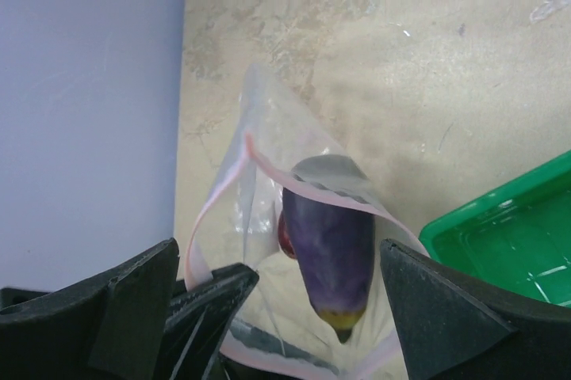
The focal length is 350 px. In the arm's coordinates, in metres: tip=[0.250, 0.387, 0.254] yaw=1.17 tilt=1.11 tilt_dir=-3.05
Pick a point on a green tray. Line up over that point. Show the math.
Green tray: at (526, 237)
Spot straight below the gripper: (433, 242)
Error right in the picture ≈ 0.055 m
Error up in the picture ≈ 0.003 m
Picture right, in the arm's axes = (cos(yaw), sin(yaw)) = (cos(1.17), sin(1.17)) = (0.390, 0.921)
Picture up, in the arm's axes = (-sin(yaw), cos(yaw)) = (-0.921, 0.390)
Move = error right * picture right + error up * picture up = 0.055 * (0.390, 0.921) + 0.003 * (-0.921, 0.390) = (0.019, 0.052) m
Goal = tip + move = (0.250, 0.387) + (0.019, 0.052) = (0.269, 0.439) m
Length of the move = sqrt(0.019^2 + 0.052^2) = 0.055 m
Already lined up (within 0.02 m)? 0.055 >= 0.02, so no
